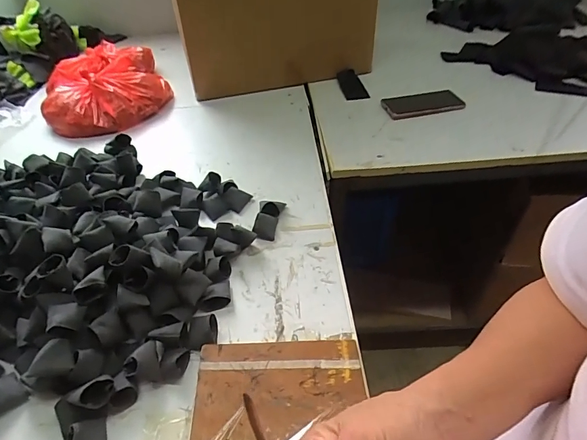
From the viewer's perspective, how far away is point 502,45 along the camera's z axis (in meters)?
1.086

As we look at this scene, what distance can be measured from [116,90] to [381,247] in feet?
2.642

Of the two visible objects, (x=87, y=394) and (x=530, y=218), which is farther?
(x=530, y=218)

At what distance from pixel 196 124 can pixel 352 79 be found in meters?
0.383

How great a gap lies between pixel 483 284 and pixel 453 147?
51.3 centimetres

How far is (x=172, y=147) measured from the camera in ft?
2.885

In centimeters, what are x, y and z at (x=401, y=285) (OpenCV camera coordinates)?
(32.0, 19.5, 117.7)

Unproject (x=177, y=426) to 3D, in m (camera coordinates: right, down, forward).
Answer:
(-0.121, 0.213, 0.392)

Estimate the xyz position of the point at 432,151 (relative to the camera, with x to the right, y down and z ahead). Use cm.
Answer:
(29.2, -14.4, 83.8)

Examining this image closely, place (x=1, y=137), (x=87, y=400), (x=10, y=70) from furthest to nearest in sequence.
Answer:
1. (x=10, y=70)
2. (x=1, y=137)
3. (x=87, y=400)

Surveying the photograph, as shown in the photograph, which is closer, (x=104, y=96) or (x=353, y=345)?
(x=353, y=345)

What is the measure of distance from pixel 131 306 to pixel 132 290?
2.2 cm

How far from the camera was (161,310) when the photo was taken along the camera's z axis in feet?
1.523

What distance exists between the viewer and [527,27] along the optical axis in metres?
1.130

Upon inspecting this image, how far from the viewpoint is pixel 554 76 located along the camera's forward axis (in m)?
0.913

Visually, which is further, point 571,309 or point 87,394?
point 87,394

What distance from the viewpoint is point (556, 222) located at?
344 millimetres

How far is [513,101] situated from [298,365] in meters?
0.784

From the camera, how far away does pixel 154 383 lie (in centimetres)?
42.2

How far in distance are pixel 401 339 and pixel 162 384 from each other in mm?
949

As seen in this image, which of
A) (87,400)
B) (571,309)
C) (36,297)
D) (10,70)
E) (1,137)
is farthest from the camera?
(10,70)

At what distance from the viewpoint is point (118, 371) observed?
416mm

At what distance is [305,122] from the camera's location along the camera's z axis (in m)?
0.906
